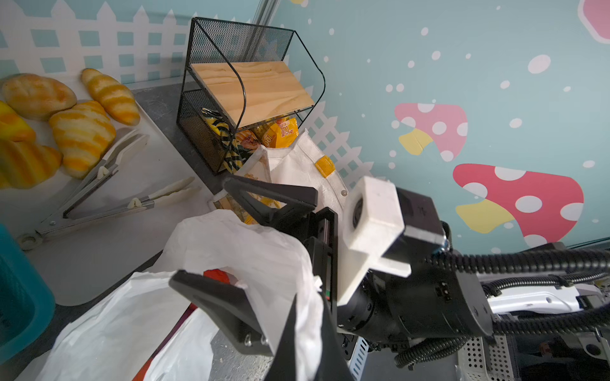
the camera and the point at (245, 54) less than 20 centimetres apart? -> No.
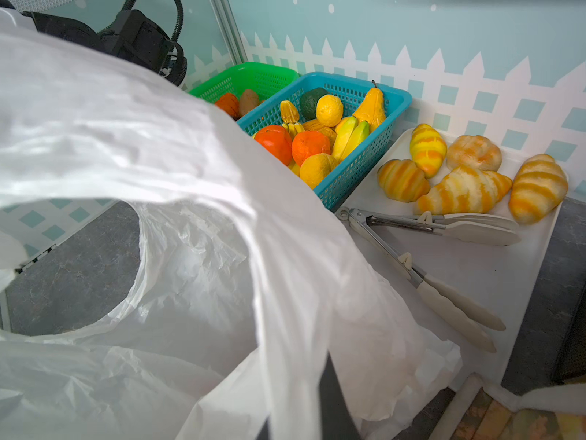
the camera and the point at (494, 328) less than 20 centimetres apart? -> No.
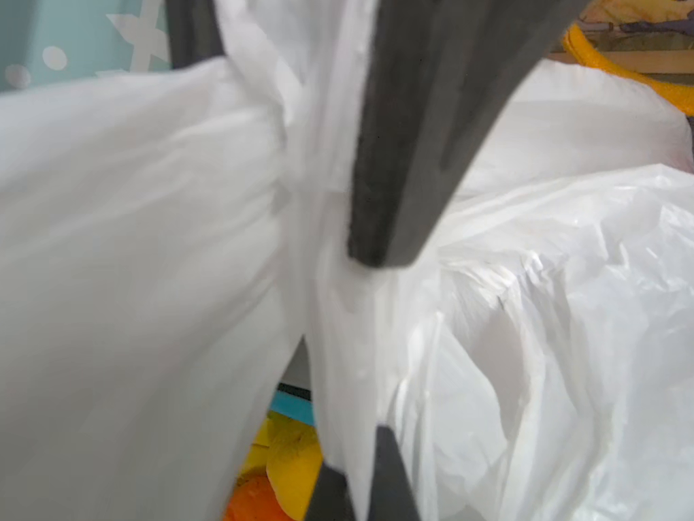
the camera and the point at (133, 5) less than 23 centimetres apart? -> No.
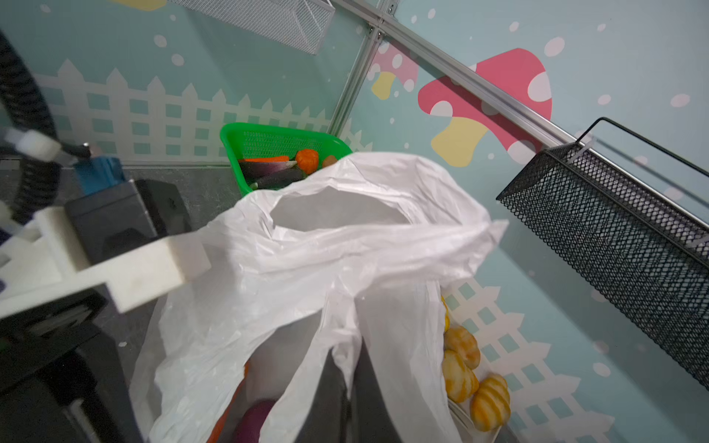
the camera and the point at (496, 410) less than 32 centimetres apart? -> No.
